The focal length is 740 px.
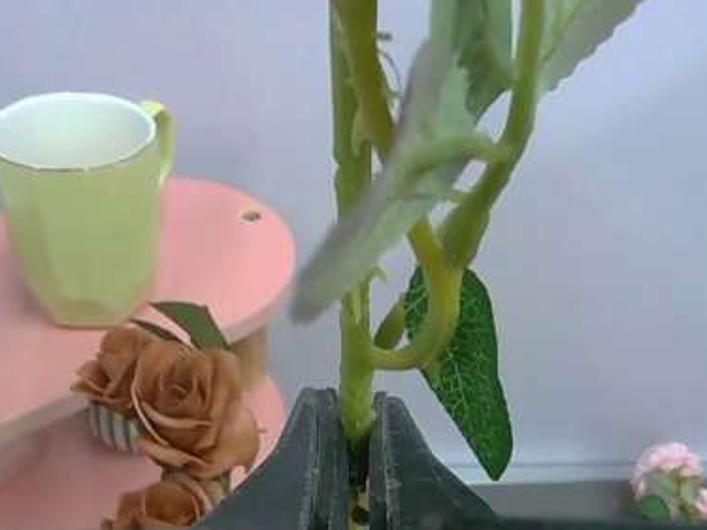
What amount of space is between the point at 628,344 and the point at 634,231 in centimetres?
14.3

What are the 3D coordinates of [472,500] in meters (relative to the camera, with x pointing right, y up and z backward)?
(0.015, -0.029, -0.088)

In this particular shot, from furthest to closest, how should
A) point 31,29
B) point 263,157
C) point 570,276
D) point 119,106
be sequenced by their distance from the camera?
1. point 570,276
2. point 263,157
3. point 31,29
4. point 119,106

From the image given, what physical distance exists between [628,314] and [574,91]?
0.252m

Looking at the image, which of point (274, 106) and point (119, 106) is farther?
point (274, 106)

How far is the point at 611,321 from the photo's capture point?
0.725 metres

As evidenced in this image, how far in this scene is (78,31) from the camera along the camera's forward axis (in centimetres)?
51.8

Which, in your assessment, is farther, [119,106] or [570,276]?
[570,276]

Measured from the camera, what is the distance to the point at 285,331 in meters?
0.692

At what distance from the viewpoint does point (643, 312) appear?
2.365 ft

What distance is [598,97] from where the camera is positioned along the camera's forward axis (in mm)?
583

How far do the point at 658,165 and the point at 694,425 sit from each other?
0.370 metres

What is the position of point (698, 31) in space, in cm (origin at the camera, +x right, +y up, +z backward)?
(26.0, 17.5, -56.0)

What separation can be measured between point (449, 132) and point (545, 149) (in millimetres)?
528

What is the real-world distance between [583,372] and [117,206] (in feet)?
1.797

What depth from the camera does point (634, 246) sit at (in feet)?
2.202

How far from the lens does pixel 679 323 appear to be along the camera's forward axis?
73.6cm

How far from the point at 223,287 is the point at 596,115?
1.083 feet

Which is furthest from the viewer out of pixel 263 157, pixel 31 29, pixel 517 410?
pixel 517 410

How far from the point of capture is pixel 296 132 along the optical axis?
57.6 centimetres

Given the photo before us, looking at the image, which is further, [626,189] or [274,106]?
[626,189]

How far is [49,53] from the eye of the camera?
524 mm

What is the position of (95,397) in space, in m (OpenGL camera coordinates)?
(-0.101, -0.052, -0.288)
